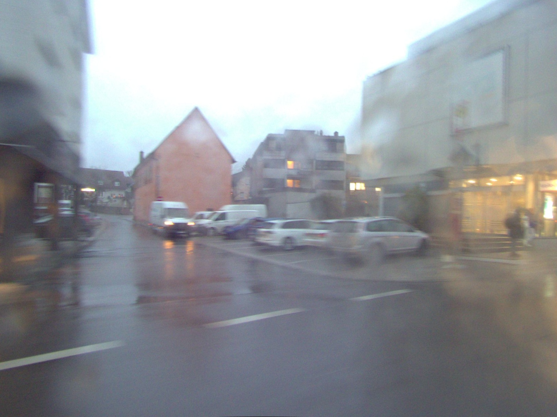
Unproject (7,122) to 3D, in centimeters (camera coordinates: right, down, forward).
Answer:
(-603, -184, 734)

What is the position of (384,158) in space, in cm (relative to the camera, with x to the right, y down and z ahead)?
(735, -335, 2432)

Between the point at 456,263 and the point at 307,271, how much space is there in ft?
14.0

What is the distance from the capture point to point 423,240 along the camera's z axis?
44.4 feet

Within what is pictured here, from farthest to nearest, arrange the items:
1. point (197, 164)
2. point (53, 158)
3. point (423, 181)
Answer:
point (197, 164)
point (423, 181)
point (53, 158)

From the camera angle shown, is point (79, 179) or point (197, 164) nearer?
point (79, 179)

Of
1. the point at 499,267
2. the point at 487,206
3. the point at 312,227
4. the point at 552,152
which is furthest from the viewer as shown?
the point at 487,206

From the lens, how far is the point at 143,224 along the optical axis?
129 feet

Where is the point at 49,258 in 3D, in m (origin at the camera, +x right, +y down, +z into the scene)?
(-7.57, 1.59, 10.99)

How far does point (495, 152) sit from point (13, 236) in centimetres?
2051

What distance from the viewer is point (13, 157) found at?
7.42m

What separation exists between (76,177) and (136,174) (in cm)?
3251

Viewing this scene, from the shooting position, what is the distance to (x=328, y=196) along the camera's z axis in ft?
94.4

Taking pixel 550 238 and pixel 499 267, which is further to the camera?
pixel 550 238

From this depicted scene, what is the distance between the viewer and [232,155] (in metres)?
38.6

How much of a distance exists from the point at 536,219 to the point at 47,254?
20.9 meters

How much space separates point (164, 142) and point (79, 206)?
742 inches

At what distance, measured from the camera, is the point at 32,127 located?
8603mm

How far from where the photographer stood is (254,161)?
59565 mm

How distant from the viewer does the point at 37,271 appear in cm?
867

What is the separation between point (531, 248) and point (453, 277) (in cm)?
1096

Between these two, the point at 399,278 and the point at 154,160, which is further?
the point at 154,160

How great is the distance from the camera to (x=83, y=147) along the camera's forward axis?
52.9 feet
